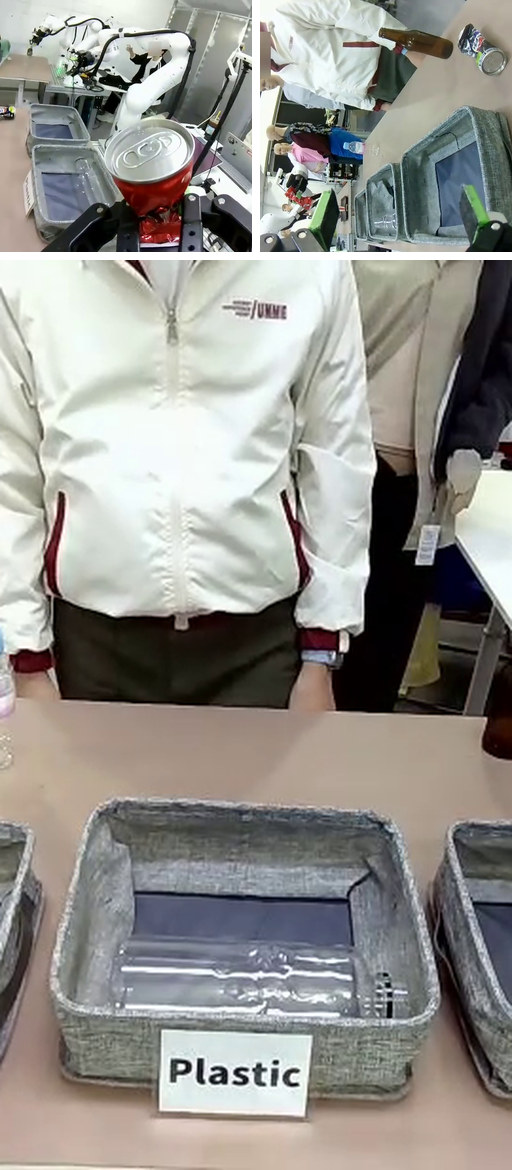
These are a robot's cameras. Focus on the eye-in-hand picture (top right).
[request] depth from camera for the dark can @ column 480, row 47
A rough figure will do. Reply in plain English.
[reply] The depth of the dark can @ column 480, row 47 is 15 inches.
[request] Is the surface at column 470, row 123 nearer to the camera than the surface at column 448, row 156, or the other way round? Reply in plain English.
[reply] For the surface at column 448, row 156 versus the surface at column 470, row 123, closer to the camera is the surface at column 470, row 123.
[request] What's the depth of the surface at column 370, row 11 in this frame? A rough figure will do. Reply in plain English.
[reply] The surface at column 370, row 11 appears at a camera distance of 28 inches.
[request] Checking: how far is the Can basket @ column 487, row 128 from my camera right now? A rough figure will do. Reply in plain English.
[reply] The Can basket @ column 487, row 128 appears at a camera distance of 13 inches.
